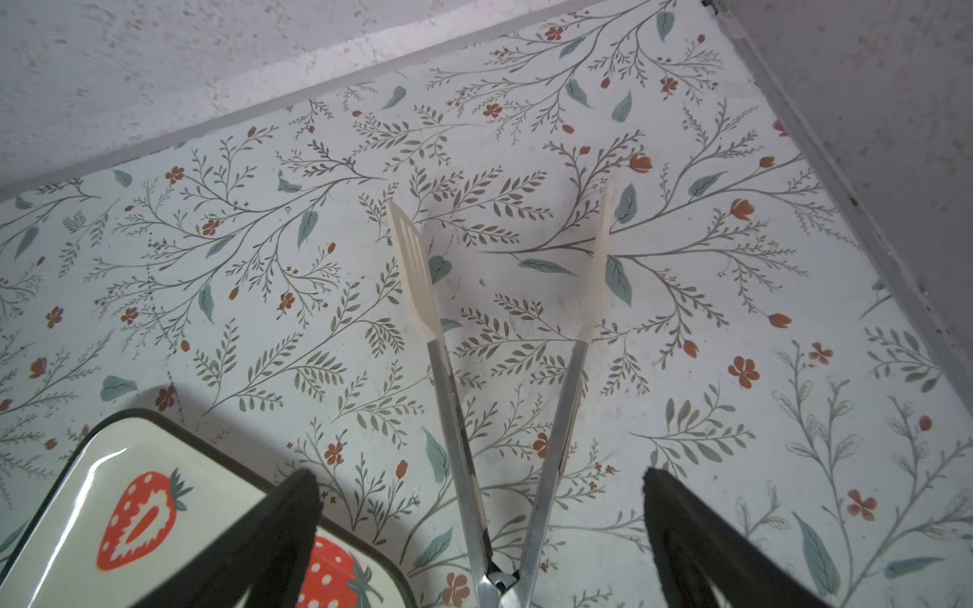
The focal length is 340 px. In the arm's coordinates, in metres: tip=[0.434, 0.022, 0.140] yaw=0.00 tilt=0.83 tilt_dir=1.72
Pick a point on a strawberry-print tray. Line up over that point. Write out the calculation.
Strawberry-print tray: at (150, 492)
Where the gripper would land: (511, 456)
Offset right in the image ≈ -0.242 m
Offset up in the image ≈ -0.022 m
Image right, in the arm's axes = (cos(yaw), sin(yaw)) = (cos(0.00), sin(0.00)) = (1.000, 0.000)
Image up, in the arm's axes = (-sin(yaw), cos(yaw)) = (0.000, 1.000)
Move = offset right × image right + offset up × image up = -0.242 × (1.000, 0.000) + (-0.022) × (0.000, 1.000) = (-0.242, -0.022) m
New position = tip + move = (0.434, 0.022) + (-0.242, -0.022) = (0.192, 0.000) m
Distance to move = √((-0.242)² + (-0.022)²) = 0.243 m
Lined up to begin with (within 0.02 m)? 0.243 ≥ 0.02, so no
